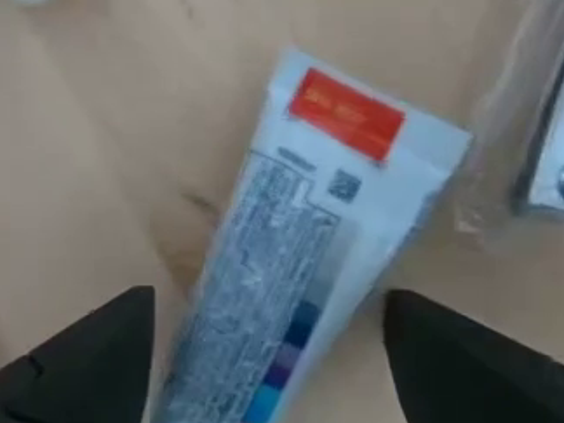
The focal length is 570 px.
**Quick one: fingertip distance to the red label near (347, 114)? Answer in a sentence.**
The gap from the gripper tips to the red label near (347, 114) is around 3.9 cm.

